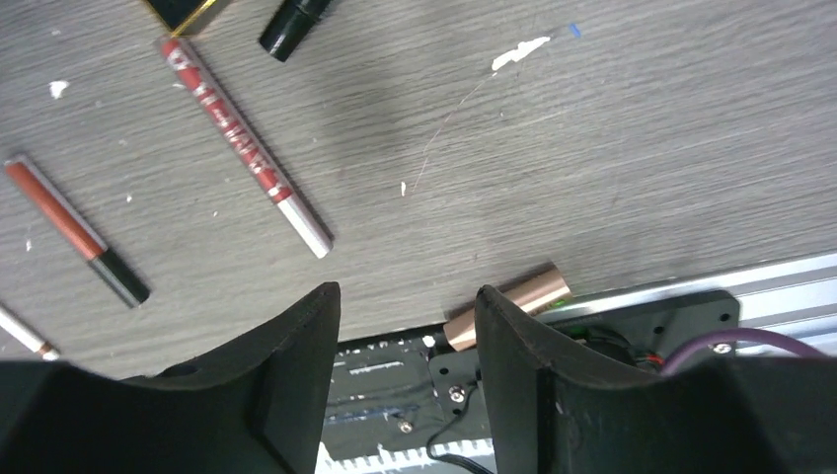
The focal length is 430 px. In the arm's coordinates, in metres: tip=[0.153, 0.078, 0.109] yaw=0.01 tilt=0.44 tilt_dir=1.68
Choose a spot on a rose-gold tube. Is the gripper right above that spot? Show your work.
Rose-gold tube: at (545, 290)
Where the gripper would land: (415, 197)
Gap right in the image: about 0.076 m
Gap up in the image: about -0.053 m
Image right, in the arm's axes = (cos(yaw), sin(yaw)) = (cos(0.01), sin(0.01)) = (1.000, 0.010)
Image up, in the arm's axes = (-sin(yaw), cos(yaw)) = (-0.010, 1.000)
Move = gap right * image right + gap up * image up = 0.076 * (1.000, 0.010) + (-0.053) * (-0.010, 1.000) = (0.077, -0.052) m
New position = tip + move = (0.153, 0.078) + (0.077, -0.052) = (0.230, 0.026) m
Length of the move = sqrt(0.077^2 + (-0.052)^2) = 0.093 m
Lined up (within 0.02 m)? 0.093 >= 0.02, so no
